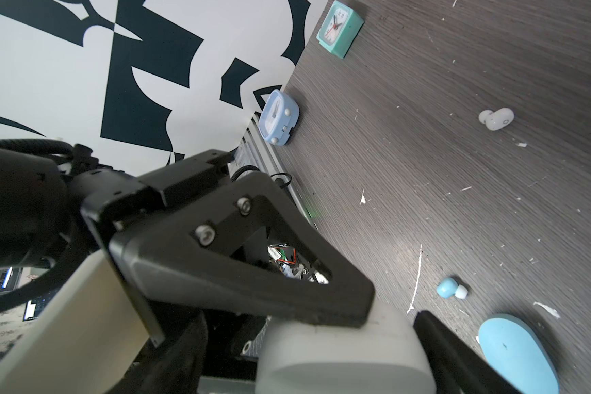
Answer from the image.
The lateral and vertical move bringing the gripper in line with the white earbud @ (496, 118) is 17.8 cm right and 4.9 cm up.
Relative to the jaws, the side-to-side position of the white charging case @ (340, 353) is 0.9 cm right.
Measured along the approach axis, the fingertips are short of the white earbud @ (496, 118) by 15.9 cm.
